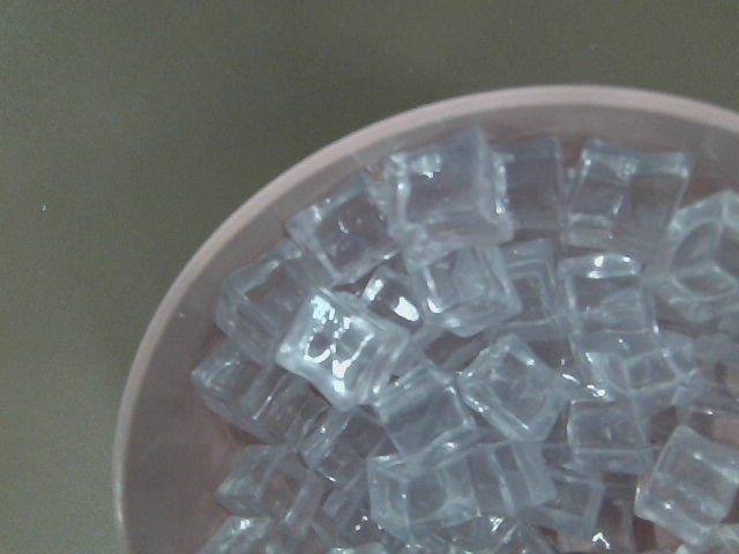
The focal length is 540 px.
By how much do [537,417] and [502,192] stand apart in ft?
0.217

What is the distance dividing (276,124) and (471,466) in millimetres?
140

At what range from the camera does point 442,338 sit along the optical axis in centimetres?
15.6

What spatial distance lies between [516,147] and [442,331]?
0.179ft

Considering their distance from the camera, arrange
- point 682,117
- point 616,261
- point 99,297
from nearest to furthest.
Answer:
point 682,117, point 616,261, point 99,297

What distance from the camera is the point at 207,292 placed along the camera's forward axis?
130 mm

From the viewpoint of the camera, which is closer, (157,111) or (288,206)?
(288,206)

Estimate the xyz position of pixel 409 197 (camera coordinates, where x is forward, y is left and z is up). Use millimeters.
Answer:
(127, -9, 20)

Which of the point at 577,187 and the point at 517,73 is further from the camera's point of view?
the point at 517,73

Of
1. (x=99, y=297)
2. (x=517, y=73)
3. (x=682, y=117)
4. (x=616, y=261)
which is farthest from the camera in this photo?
(x=99, y=297)

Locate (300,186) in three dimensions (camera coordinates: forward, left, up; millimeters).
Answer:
(127, 16, 22)

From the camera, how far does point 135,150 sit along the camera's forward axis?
8.39 inches

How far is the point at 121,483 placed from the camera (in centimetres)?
12.7

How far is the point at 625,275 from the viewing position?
0.142m

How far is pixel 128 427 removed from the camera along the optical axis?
125mm

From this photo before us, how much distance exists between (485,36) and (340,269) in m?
0.110

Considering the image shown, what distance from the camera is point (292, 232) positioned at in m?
0.135

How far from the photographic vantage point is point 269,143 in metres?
0.207

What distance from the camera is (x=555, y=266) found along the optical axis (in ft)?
0.480

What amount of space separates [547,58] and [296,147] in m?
0.097

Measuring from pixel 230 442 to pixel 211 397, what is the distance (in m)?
0.029

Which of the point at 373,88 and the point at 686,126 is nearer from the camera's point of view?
the point at 686,126

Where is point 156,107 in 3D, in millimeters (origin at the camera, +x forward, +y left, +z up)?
(209, 83, 67)
